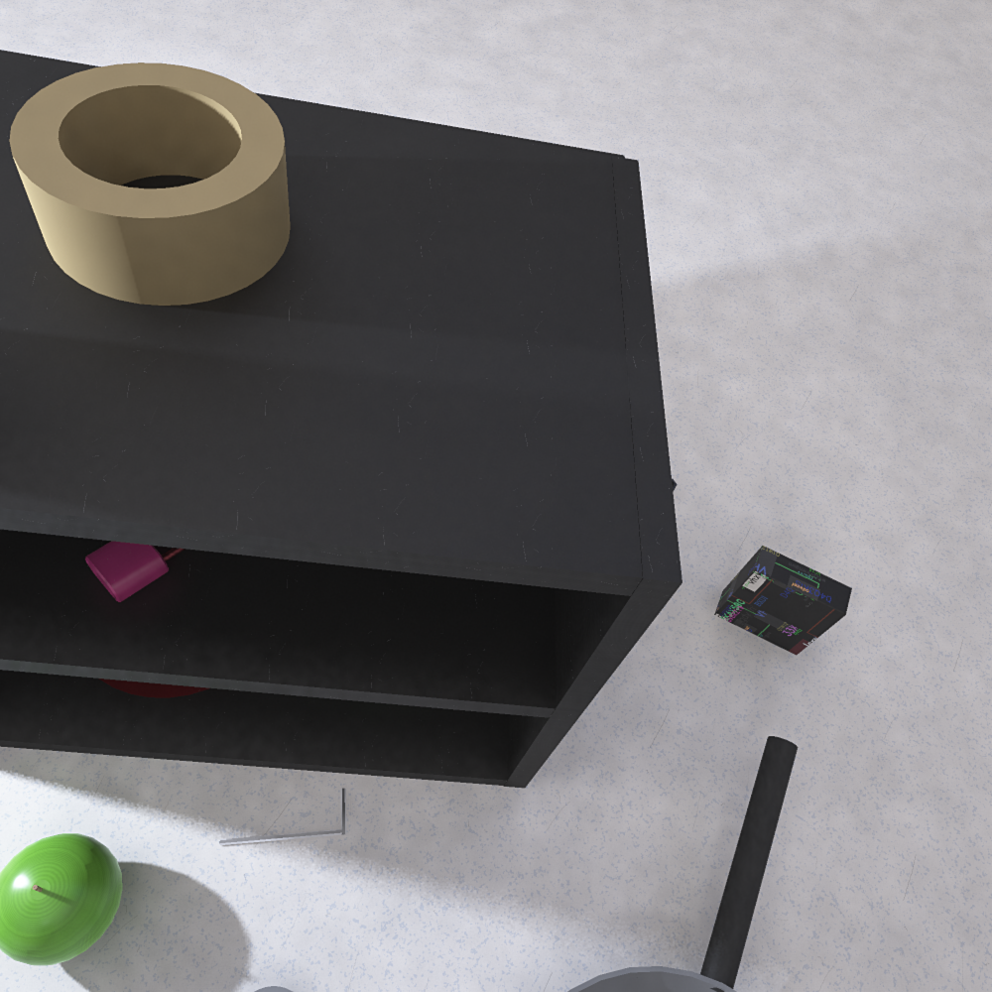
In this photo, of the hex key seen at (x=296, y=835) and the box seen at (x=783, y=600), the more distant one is the box.
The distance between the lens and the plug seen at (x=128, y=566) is 44.7 centimetres.
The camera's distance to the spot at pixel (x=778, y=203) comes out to 108.9 centimetres.
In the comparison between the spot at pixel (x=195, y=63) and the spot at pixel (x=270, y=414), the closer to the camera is the spot at pixel (x=270, y=414).
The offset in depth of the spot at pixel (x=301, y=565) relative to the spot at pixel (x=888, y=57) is -89.6 centimetres.
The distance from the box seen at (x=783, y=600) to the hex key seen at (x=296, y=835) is 41.9 centimetres.
